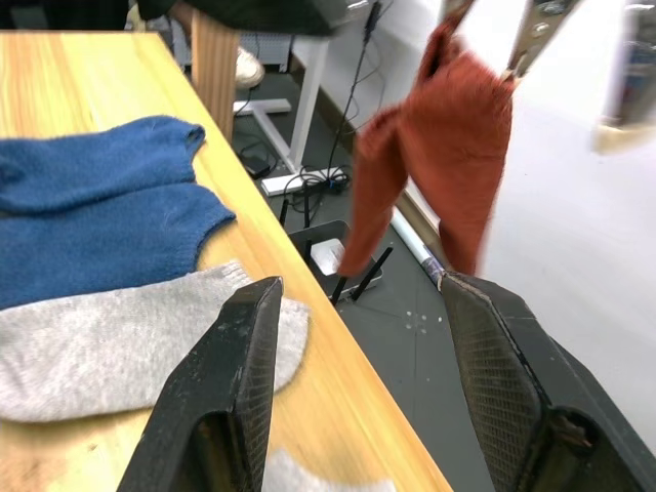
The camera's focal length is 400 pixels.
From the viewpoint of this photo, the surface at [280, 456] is 22.1 cm away.
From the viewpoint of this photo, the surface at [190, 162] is 35.0 cm away.
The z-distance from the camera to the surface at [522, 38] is 15.9 cm.
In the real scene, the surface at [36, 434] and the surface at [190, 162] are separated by 22.6 cm, point to point.
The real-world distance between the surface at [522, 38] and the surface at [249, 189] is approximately 24.9 cm.
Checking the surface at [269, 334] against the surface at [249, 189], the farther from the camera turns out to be the surface at [249, 189].
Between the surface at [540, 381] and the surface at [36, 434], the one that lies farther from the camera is the surface at [36, 434].
